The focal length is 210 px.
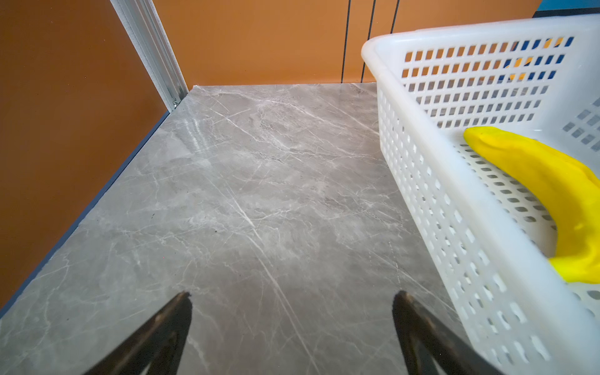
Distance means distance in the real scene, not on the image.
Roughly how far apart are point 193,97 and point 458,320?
44.3 cm

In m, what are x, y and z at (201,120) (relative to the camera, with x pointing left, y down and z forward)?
(0.144, -0.093, 0.330)

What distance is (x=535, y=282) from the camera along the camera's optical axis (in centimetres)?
6.3

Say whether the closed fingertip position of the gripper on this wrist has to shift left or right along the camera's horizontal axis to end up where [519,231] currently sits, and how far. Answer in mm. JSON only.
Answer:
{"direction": "right", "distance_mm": 81}

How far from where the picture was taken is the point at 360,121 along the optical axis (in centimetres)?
29.8

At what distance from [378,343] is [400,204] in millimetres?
114

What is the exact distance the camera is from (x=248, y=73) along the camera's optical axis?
0.413 m

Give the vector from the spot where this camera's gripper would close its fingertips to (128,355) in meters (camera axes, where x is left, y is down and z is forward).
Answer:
(0.047, -0.004, -0.032)

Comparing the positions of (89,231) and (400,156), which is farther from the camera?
(89,231)

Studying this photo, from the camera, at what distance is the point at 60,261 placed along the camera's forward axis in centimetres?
19.4

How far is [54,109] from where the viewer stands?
0.233 metres

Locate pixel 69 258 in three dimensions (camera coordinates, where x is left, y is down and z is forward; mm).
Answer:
(208, 65, 196)

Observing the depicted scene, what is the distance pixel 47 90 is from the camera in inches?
8.92

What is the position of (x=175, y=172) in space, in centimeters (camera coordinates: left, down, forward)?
(14.4, -1.3, 25.8)

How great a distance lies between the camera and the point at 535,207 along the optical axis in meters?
0.186

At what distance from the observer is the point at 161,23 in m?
0.363

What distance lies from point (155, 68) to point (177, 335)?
441 mm

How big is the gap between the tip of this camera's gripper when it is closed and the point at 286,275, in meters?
0.080

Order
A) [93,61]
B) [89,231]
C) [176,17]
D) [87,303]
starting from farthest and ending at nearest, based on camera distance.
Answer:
[176,17] > [93,61] > [89,231] > [87,303]

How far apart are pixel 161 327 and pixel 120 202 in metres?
0.219

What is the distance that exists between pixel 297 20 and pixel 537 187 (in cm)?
36.6

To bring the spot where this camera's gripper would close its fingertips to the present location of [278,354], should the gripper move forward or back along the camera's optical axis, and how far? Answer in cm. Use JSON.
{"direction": "forward", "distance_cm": 4.6}

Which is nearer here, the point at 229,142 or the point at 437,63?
the point at 437,63

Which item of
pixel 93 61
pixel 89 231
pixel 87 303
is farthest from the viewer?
pixel 93 61

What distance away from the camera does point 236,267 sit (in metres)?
0.179

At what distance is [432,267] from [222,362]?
16.6 centimetres

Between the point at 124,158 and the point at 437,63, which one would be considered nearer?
the point at 437,63
